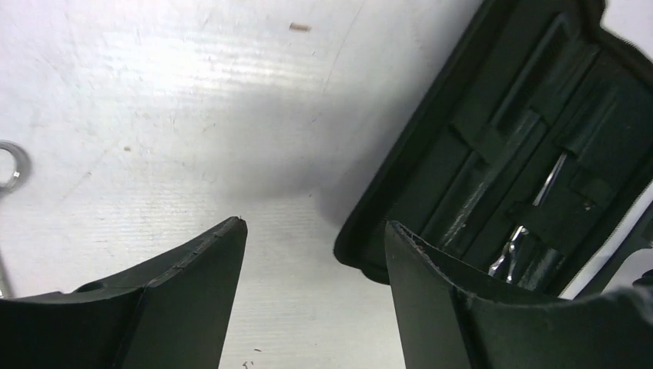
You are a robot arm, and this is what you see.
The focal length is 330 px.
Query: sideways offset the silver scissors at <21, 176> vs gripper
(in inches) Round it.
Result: left 6 inches
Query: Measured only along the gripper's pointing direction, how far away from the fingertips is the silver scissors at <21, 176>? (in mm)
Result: 38 millimeters
